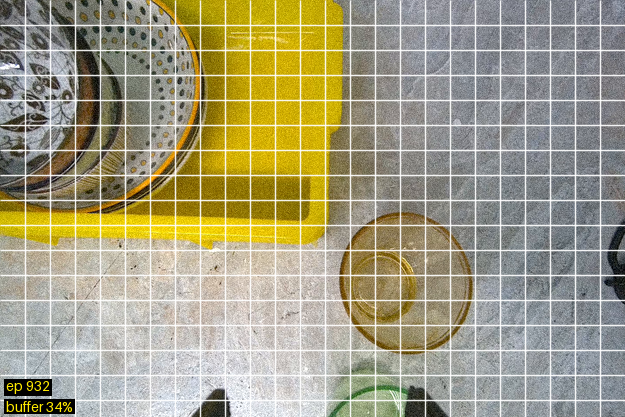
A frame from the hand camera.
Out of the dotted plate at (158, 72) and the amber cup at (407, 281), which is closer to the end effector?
The amber cup
